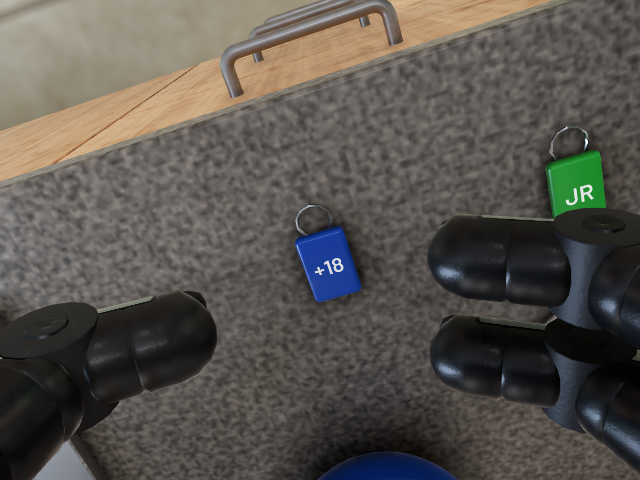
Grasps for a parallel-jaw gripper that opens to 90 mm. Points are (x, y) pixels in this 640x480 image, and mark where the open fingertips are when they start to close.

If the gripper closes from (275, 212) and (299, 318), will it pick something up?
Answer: No

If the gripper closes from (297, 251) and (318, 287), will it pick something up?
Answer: No

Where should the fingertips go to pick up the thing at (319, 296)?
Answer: [[289, 273], [368, 250]]

